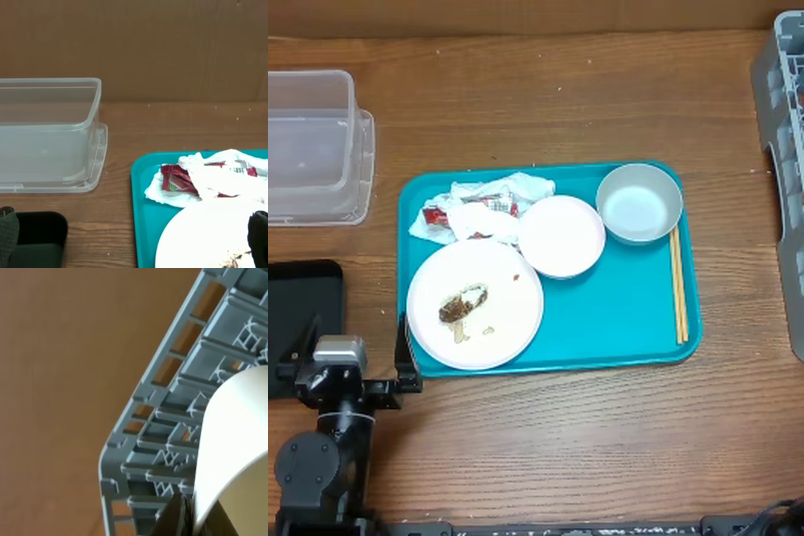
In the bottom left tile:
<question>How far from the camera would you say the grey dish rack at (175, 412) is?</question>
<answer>about 0.479 m</answer>
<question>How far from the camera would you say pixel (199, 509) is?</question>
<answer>about 0.079 m</answer>
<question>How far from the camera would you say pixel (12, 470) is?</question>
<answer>about 0.585 m</answer>
